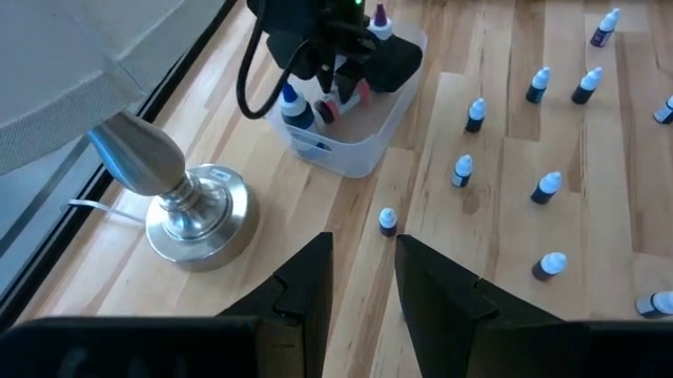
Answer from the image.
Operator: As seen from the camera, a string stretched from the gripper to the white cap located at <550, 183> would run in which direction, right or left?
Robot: Right
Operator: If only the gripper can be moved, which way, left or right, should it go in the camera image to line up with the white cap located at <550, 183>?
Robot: Right
